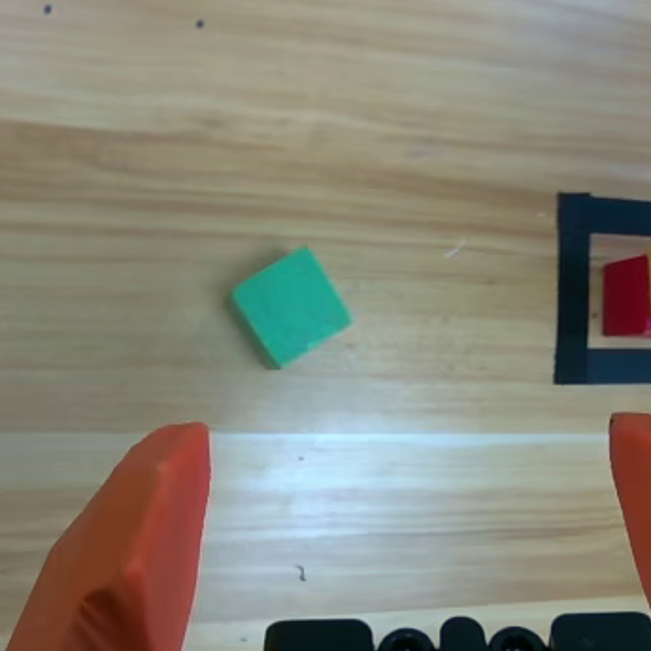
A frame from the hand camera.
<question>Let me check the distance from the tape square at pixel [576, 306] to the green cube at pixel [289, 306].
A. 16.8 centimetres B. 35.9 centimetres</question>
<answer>A</answer>
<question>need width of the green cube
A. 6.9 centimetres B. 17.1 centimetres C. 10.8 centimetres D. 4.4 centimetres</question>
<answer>D</answer>
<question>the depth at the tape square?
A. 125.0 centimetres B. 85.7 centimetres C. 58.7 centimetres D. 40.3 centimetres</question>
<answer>D</answer>
